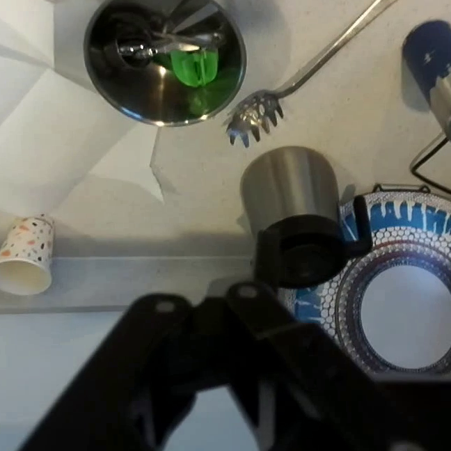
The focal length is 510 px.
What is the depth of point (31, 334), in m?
0.70
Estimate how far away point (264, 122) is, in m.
0.60
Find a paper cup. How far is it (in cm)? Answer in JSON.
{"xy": [30, 241], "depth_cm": 66.9}
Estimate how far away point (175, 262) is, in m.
0.80
